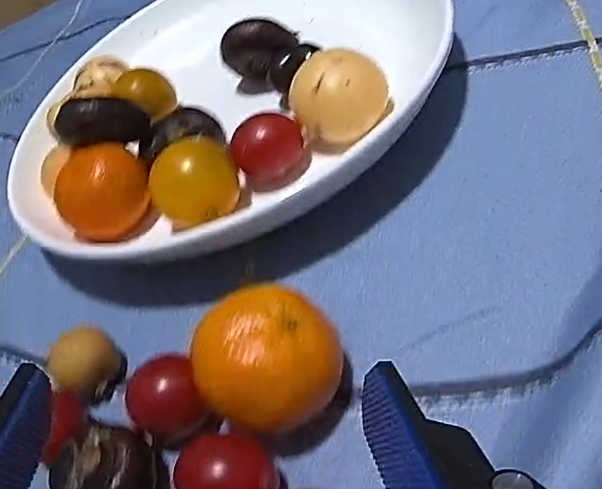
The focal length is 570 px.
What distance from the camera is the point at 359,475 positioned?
167 mm

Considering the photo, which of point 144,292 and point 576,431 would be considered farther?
point 144,292

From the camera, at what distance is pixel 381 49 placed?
28.7 centimetres

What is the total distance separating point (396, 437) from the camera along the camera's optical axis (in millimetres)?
103

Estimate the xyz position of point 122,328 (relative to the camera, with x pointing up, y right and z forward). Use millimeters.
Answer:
(-37, -76, 237)

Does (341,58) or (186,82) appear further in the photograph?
(186,82)

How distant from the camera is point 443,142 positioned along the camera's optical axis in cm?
24.1

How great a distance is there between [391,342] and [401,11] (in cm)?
18.3

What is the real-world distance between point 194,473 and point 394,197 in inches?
5.23

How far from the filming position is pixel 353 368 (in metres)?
0.19

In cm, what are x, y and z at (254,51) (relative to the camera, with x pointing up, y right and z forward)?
(9.6, -2.2, 27.5)

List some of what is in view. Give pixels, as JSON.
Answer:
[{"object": "white plate", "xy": [429, 38]}]

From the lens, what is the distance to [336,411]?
184 mm

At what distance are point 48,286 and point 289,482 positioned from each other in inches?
6.62

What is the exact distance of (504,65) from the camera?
25.7 centimetres

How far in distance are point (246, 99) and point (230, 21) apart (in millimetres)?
94

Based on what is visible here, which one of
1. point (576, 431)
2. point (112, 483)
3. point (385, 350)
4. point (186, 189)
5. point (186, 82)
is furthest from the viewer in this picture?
point (186, 82)

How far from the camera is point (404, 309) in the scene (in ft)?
0.65
